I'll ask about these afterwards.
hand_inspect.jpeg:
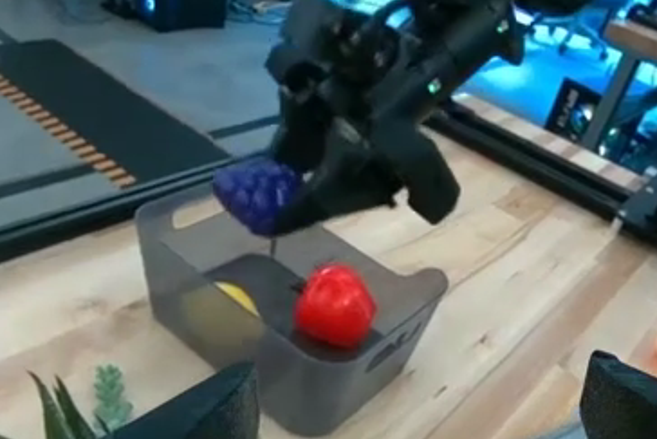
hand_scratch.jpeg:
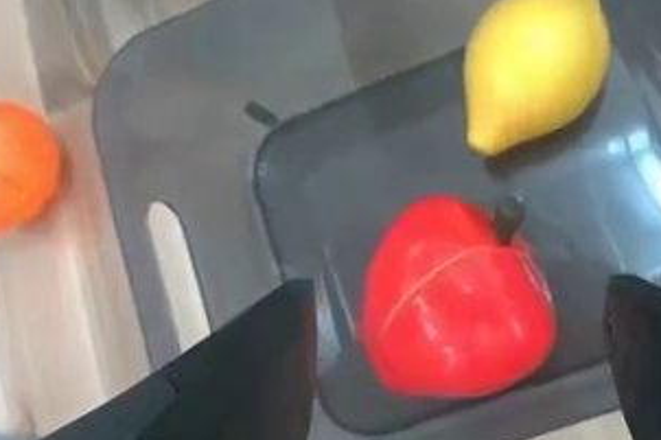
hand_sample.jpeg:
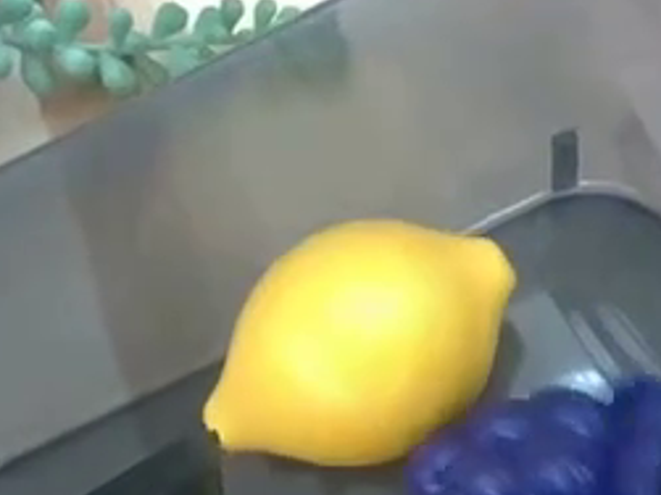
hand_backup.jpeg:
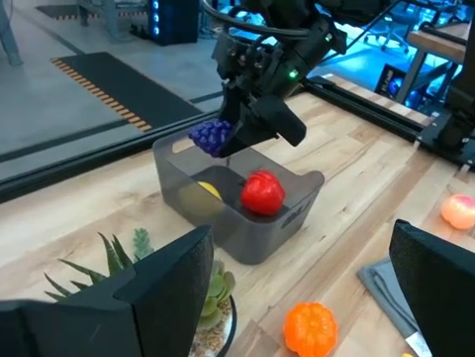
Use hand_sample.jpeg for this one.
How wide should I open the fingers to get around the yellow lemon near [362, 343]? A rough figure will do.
5 cm.
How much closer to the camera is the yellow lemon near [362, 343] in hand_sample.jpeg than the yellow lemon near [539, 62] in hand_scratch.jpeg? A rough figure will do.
7 cm.
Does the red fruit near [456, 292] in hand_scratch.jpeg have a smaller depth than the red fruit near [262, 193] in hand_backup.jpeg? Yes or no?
Yes.
